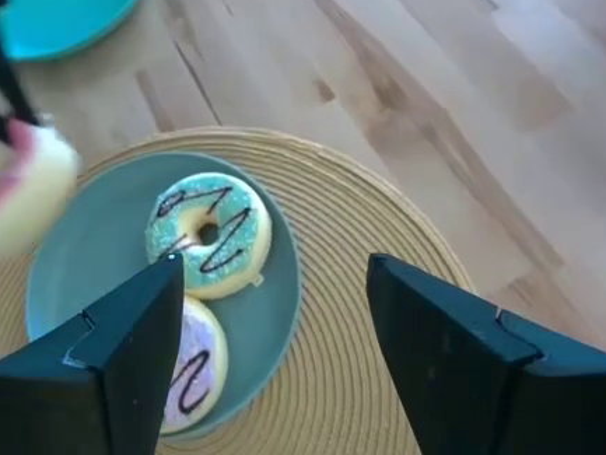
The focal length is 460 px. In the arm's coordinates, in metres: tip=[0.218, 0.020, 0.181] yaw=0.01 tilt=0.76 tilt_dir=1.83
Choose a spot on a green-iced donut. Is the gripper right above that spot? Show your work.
Green-iced donut: at (210, 235)
Going straight down, the gripper lands at: (329, 340)
Offset right in the image ≈ -0.073 m
Offset up in the image ≈ 0.068 m
Image right, in the arm's axes = (cos(yaw), sin(yaw)) = (cos(0.01), sin(0.01)) = (1.000, 0.010)
Image up, in the arm's axes = (-sin(yaw), cos(yaw)) = (-0.010, 1.000)
Move = offset right × image right + offset up × image up = -0.073 × (1.000, 0.010) + 0.068 × (-0.010, 1.000) = (-0.074, 0.067) m
Target = tip + move = (0.218, 0.020) + (-0.074, 0.067) = (0.144, 0.087) m
Distance to move = √((-0.074)² + 0.067²) = 0.100 m
Lined up (within 0.02 m)? 0.100 ≥ 0.02, so no
